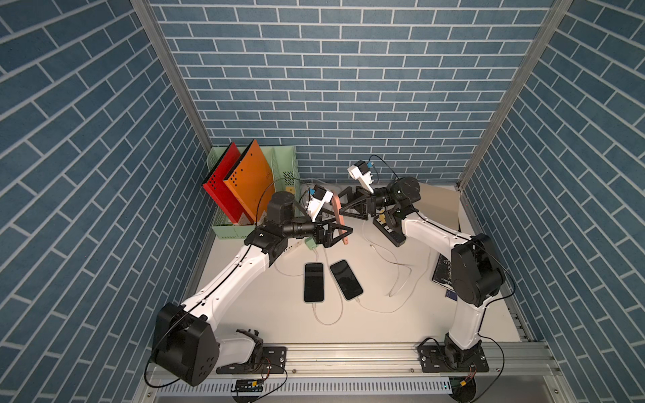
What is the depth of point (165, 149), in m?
0.820
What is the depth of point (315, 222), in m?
0.640
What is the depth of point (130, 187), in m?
0.675
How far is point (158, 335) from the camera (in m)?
0.414
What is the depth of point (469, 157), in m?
1.158
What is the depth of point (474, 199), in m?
1.184
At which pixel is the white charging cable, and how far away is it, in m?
(396, 281), 0.921 m
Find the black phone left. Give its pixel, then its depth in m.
(313, 272), 0.937 m
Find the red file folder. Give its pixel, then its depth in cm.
(215, 184), 83.6 cm
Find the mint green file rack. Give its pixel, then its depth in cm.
(216, 153), 100.3 cm
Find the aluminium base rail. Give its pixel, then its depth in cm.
(235, 358), 58.4 cm
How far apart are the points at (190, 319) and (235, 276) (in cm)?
9.8
